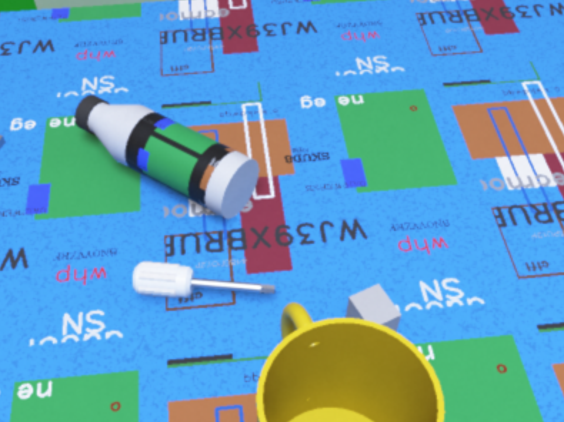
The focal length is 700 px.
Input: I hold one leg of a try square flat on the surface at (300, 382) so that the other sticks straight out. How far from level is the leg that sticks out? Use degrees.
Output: 0
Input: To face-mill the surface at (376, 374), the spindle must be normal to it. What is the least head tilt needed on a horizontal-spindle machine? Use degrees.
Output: 0
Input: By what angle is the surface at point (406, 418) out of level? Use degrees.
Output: 90
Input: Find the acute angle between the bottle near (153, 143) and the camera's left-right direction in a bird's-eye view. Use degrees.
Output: 33
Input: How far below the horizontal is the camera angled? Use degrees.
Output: 50
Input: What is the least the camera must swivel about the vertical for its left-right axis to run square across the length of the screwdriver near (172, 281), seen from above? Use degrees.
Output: 86
